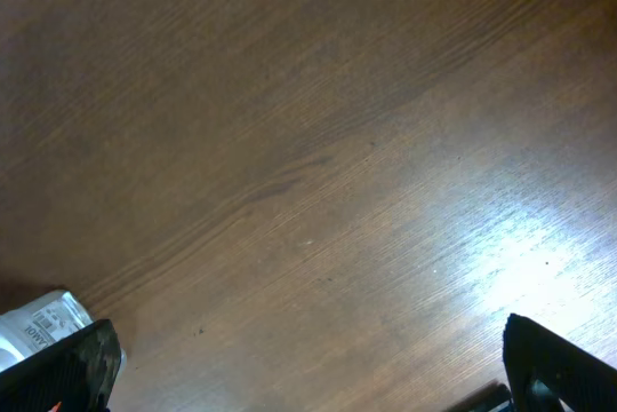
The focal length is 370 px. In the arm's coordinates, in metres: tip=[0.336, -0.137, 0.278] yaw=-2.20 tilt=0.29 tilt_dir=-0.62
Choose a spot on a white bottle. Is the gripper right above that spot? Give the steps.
White bottle: at (5, 338)
Where the gripper would land: (299, 198)
Error right in the image ≈ -0.241 m
Error up in the image ≈ -0.105 m
Image right, in the arm's axes = (cos(yaw), sin(yaw)) = (cos(-2.20), sin(-2.20)) = (-0.589, -0.808)
Image up, in the arm's axes = (-sin(yaw), cos(yaw)) = (0.808, -0.589)
Move = error right × image right + error up × image up = -0.241 × (-0.589, -0.808) + (-0.105) × (0.808, -0.589) = (0.057, 0.257) m
Target = tip + move = (0.336, -0.137) + (0.057, 0.257) = (0.393, 0.120) m
Length of the move = √(0.057² + 0.257²) = 0.263 m
Lined up (within 0.02 m)? 0.263 ≥ 0.02, so no
